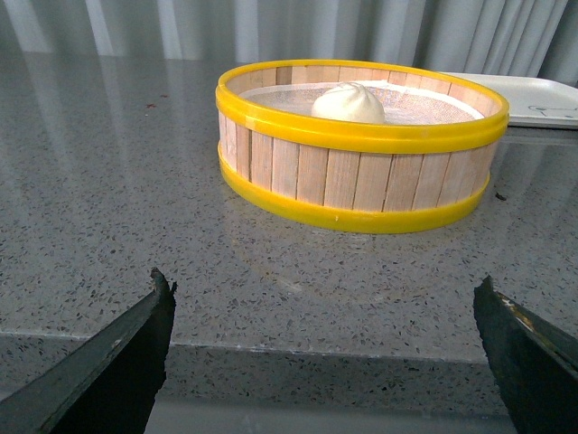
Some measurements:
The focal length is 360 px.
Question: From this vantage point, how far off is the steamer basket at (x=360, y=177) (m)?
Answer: 0.206 m

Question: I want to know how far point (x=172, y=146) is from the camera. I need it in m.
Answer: 0.334 m

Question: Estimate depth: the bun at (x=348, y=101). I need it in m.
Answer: 0.269 m

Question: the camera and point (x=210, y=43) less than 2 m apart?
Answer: Yes

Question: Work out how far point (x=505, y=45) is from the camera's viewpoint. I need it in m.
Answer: 0.673 m

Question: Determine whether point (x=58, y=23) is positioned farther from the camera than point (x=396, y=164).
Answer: Yes

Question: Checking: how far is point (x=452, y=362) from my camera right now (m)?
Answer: 0.150 m

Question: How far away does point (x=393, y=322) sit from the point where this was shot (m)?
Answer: 0.165 m

